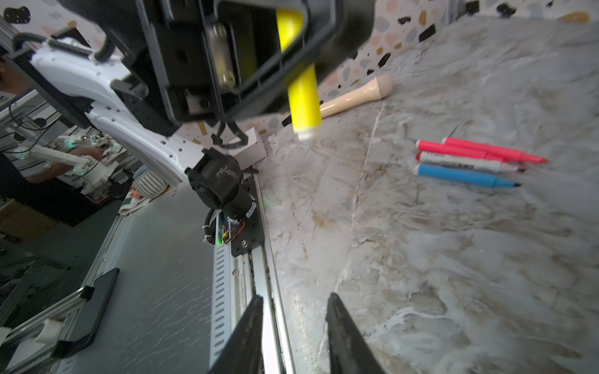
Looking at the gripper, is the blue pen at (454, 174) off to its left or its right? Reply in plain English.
To center on the blue pen at (454, 174), the arm must translate right.

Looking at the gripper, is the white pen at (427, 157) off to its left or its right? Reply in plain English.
To center on the white pen at (427, 157), the arm must translate right.

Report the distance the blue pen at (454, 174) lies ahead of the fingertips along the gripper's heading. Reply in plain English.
Looking down the gripper's axis, the fingertips are behind the blue pen at (454, 174) by 22.5 centimetres.

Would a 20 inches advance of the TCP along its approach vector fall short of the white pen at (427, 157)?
nope

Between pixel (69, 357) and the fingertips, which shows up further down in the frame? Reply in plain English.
Pixel (69, 357) is further down in the frame.

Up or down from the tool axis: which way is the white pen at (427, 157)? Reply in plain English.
In the end effector's frame, pointing straight at the white pen at (427, 157) requires the gripper to move down.

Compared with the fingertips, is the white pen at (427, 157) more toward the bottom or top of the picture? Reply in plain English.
The white pen at (427, 157) is closer to the top edge than the fingertips.

